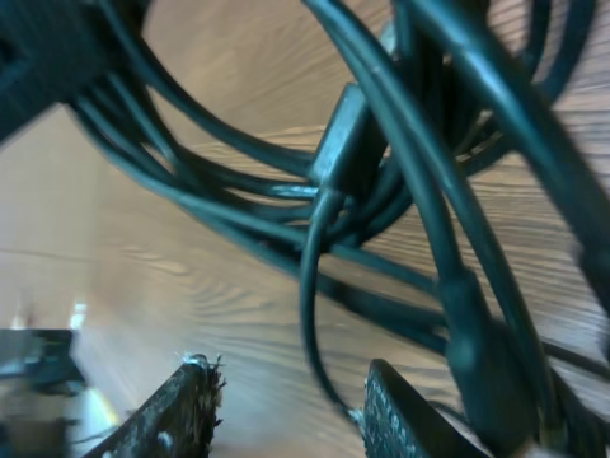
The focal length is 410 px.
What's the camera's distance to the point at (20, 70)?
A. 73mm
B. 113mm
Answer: A
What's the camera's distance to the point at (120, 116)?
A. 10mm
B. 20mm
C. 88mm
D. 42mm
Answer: C
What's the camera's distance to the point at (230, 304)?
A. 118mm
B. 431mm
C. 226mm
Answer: B
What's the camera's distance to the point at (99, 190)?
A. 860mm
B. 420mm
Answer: A
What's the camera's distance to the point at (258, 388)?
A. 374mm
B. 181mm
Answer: A
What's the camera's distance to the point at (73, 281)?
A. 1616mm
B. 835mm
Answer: B
